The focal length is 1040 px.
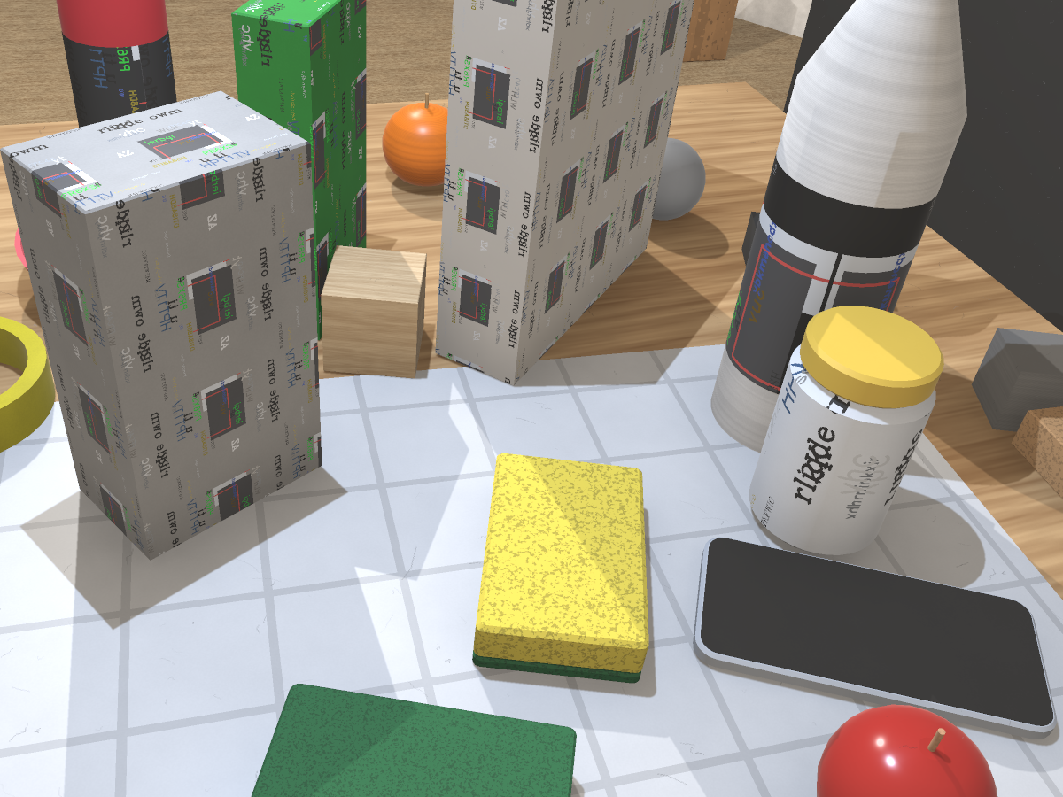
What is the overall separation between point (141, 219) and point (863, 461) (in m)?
0.31

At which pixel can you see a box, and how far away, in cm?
(176, 308), 39.8 cm

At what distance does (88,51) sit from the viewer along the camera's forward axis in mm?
605

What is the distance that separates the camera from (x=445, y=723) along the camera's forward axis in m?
0.38

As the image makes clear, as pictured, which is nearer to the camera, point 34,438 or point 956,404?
point 34,438

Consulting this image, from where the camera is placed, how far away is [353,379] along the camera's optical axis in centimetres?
57.0

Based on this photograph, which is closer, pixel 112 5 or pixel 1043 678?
pixel 1043 678

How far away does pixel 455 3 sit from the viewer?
47.2 cm

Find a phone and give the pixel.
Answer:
[872,637]

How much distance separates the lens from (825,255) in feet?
1.57

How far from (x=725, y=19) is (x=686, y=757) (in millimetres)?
2991

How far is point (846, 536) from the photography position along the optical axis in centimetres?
48.5

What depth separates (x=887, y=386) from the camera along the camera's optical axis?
1.420 ft

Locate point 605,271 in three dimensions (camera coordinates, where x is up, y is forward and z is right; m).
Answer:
(0.079, 0.648, 0.046)

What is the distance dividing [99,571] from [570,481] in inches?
8.27

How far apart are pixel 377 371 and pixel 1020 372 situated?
1.150ft

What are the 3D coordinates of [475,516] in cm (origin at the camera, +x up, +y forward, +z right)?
(-5.6, 49.7, -2.7)

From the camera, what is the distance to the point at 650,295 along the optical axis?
0.67m

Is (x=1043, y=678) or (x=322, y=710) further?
(x=1043, y=678)
